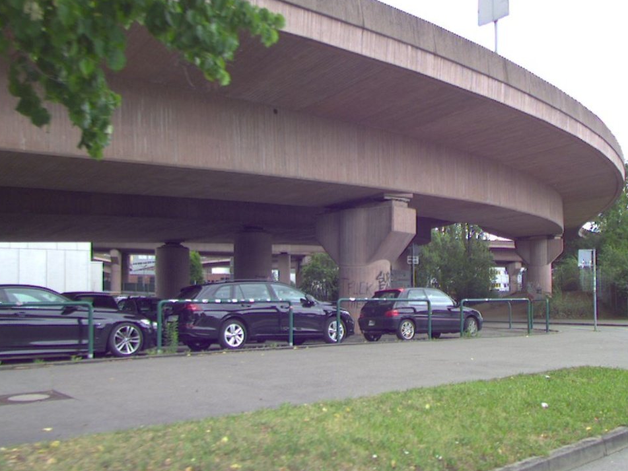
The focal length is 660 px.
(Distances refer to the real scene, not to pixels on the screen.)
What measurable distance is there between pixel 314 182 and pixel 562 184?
2491cm

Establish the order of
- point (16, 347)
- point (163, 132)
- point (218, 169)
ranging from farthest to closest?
point (218, 169) > point (163, 132) > point (16, 347)

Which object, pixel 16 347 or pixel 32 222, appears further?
pixel 32 222

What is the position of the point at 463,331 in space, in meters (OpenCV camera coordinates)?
(3.99, 2.47, 17.26)

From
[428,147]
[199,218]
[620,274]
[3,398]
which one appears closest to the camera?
[3,398]

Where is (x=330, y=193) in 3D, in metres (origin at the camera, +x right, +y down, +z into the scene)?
(0.62, -1.45, 23.79)

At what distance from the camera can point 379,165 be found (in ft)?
74.9

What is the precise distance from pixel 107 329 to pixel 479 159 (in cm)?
2035

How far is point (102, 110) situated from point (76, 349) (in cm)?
820

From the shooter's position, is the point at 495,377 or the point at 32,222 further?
the point at 32,222

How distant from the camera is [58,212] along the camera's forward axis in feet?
85.9

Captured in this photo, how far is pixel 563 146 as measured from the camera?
29636 mm

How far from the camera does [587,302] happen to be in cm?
4800

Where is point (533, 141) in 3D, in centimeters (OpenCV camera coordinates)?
(936, -383, 2787)

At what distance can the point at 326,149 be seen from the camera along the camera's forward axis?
2099 centimetres

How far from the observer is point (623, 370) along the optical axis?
29.9ft

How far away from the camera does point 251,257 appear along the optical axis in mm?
33466

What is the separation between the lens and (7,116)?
14757 millimetres

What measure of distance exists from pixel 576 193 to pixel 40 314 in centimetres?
4303

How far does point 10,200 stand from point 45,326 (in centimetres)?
1555

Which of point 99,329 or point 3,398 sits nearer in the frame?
point 3,398

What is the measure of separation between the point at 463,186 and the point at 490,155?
3.29 m

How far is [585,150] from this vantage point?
102 ft
